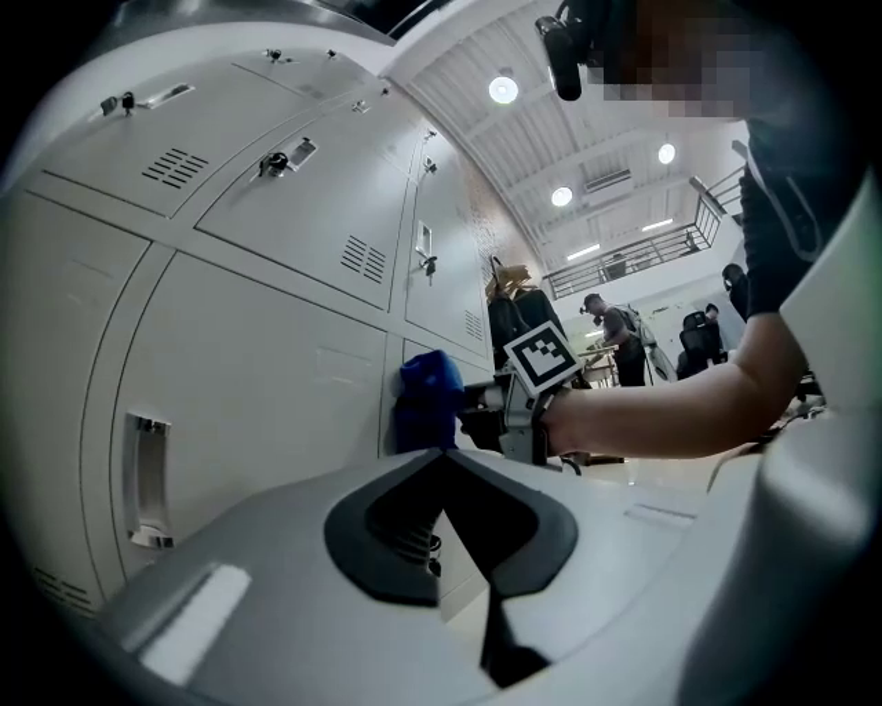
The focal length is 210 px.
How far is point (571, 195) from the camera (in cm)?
332.7
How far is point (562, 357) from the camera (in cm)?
20.1
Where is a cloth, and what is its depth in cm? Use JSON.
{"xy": [427, 401], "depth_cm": 24.1}
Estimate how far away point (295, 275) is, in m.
0.195
